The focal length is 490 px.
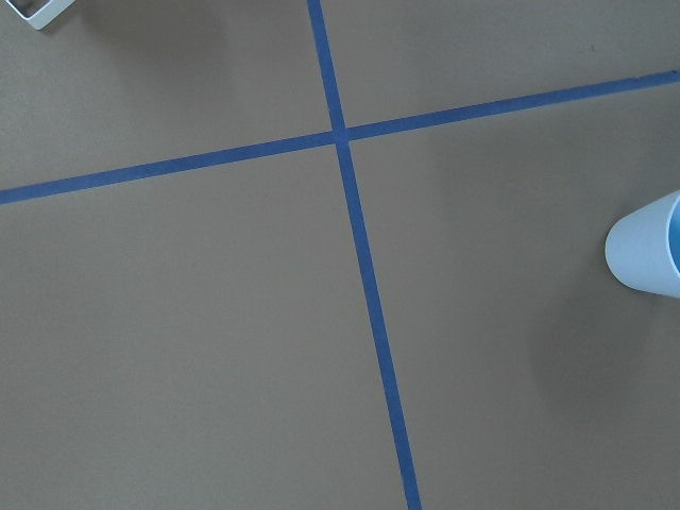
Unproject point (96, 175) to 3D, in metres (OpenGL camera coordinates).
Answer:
(-0.177, 0.060, -0.358)

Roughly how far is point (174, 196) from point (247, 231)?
0.058 m

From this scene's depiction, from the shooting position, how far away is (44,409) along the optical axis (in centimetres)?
34.8

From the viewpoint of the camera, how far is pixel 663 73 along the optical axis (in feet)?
1.248

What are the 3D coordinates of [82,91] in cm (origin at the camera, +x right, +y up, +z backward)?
(-18.9, 12.2, -36.2)

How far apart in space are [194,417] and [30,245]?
0.171 metres

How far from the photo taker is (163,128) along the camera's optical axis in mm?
363

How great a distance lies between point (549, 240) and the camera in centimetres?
37.0

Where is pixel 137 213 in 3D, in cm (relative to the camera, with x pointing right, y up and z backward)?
(-14.7, 3.3, -35.9)

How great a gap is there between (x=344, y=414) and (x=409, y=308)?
90 millimetres

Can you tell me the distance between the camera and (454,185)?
36.9 cm

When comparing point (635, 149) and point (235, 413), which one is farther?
point (635, 149)

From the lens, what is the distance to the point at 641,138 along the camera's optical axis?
1.236 feet

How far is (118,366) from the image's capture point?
1.155 feet

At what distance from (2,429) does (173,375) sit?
4.92 inches

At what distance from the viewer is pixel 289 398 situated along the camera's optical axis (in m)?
0.356

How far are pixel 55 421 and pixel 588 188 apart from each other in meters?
0.424

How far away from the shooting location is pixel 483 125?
0.373 m

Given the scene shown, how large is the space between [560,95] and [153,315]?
0.345m
